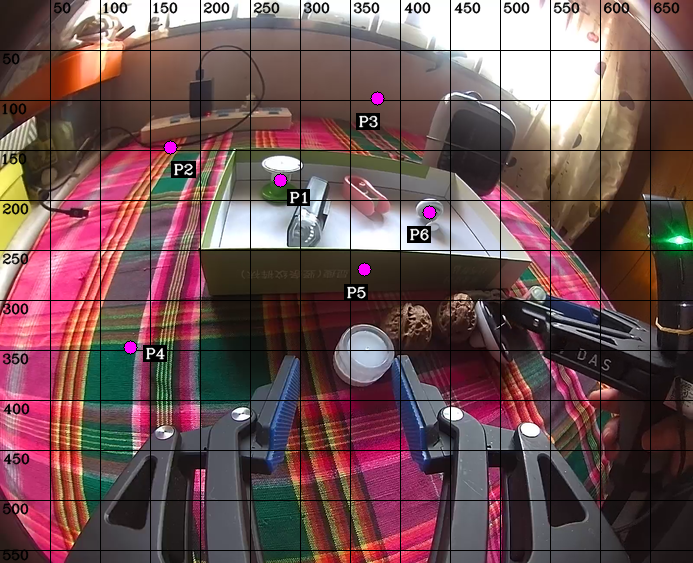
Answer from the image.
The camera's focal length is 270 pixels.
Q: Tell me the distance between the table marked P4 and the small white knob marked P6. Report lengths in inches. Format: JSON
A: {"value_in": 9.8}
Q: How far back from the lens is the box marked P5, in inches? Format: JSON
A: {"value_in": 5.9}
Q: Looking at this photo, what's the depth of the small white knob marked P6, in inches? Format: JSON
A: {"value_in": 9.0}
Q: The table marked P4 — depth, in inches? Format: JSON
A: {"value_in": 4.3}
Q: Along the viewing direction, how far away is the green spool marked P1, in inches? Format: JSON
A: {"value_in": 7.9}
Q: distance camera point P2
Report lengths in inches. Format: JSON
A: {"value_in": 10.9}
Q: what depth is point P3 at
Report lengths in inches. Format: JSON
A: {"value_in": 17.9}
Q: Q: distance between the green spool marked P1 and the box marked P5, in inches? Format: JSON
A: {"value_in": 4.5}
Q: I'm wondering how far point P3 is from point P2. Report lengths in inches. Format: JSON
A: {"value_in": 16.5}
